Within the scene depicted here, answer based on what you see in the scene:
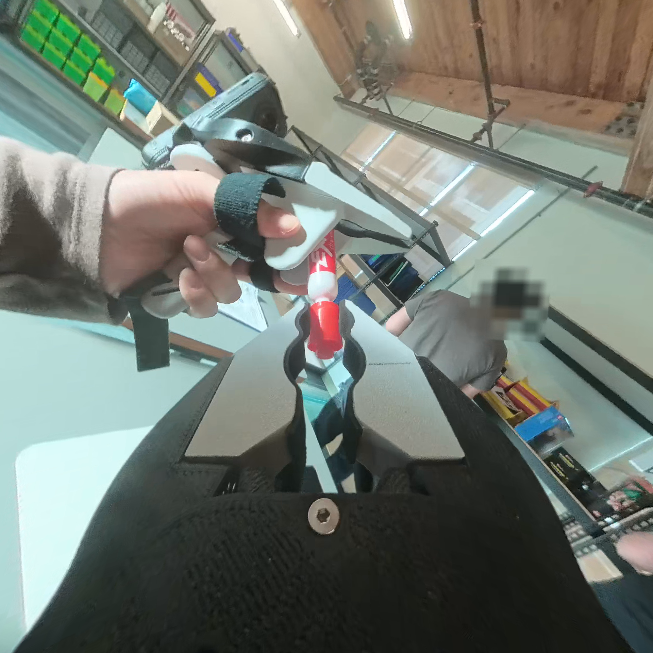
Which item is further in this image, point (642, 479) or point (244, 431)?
point (642, 479)

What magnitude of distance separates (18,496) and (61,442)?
7.2cm

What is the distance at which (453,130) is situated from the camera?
10.873ft

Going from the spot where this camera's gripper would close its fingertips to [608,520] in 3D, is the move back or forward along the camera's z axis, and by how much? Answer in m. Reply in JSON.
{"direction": "forward", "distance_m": 1.024}

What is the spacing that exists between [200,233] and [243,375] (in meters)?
0.109

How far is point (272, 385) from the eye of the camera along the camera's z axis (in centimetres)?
8.3

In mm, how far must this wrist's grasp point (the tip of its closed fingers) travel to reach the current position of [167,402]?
535

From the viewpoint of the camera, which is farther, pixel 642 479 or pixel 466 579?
pixel 642 479

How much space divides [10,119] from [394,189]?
11.835 feet

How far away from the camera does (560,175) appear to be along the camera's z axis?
2.181 metres

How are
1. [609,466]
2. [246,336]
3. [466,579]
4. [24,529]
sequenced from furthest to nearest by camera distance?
[609,466], [246,336], [24,529], [466,579]

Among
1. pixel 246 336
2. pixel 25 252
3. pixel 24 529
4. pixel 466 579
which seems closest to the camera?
pixel 466 579

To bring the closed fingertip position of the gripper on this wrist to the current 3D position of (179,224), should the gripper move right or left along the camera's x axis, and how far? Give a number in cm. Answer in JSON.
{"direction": "left", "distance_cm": 8.0}

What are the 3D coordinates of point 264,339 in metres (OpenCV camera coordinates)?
(-0.023, 0.005, 0.104)

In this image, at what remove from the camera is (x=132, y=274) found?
6.24 inches

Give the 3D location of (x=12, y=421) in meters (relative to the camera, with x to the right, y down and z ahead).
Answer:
(-0.409, 0.124, 0.357)

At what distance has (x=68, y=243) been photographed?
5.29 inches

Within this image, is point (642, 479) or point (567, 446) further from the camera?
point (567, 446)

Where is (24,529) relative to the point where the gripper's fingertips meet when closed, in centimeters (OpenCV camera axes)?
(-33.7, 24.0, 15.3)

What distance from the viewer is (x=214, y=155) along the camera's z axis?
15.7 cm

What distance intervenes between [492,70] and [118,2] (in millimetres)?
4153

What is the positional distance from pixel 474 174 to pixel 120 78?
4452 mm

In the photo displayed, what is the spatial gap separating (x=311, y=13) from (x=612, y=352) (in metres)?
5.776

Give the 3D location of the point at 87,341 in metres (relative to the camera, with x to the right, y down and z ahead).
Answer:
(-0.444, 0.028, 0.509)

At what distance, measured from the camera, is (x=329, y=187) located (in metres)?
0.144

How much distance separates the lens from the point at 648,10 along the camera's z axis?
67.70 inches

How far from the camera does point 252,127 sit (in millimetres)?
144
